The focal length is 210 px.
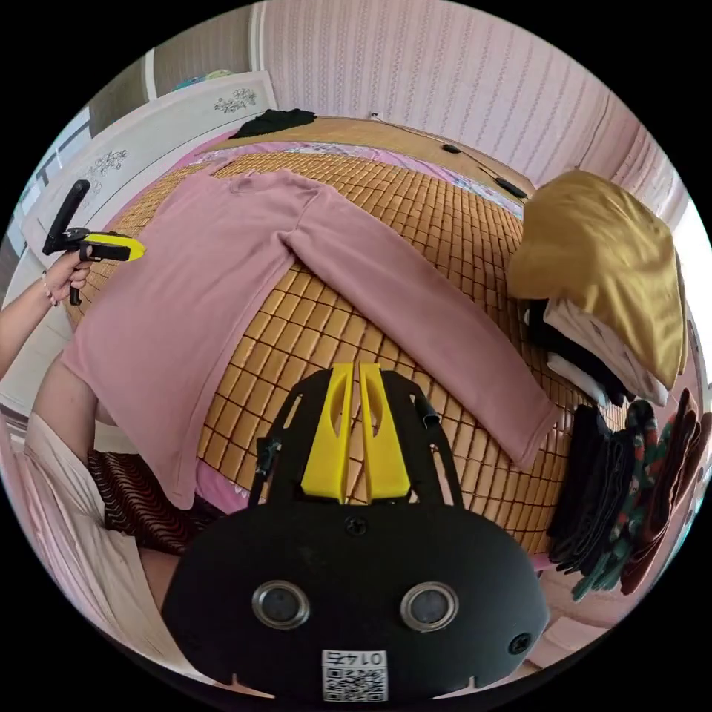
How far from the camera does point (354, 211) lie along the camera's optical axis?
0.336 meters

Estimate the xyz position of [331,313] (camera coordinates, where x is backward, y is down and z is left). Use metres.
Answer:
(-0.262, -0.065, 0.033)

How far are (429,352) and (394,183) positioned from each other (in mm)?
472

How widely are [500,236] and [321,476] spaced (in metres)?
0.587

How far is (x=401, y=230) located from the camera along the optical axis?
0.333m

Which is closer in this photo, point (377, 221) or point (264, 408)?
point (264, 408)

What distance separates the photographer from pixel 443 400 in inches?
9.30

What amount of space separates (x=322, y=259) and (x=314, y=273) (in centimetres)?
2.3

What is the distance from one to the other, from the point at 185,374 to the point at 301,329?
0.538 feet

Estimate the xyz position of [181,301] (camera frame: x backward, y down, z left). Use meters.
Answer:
(-0.240, -0.094, 0.266)

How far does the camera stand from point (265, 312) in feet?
0.840

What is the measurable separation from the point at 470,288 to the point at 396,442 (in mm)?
326

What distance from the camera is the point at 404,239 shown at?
325 millimetres

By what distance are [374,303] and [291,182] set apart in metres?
0.380

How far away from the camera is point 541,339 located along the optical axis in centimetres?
25.2

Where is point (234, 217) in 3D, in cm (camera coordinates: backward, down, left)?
(-31.6, -29.4, 24.7)

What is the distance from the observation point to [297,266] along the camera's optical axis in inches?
11.17

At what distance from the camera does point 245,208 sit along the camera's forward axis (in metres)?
0.326

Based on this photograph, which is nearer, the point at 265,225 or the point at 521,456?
the point at 521,456

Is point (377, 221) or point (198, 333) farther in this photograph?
point (377, 221)

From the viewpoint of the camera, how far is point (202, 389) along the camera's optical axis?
20.8 centimetres
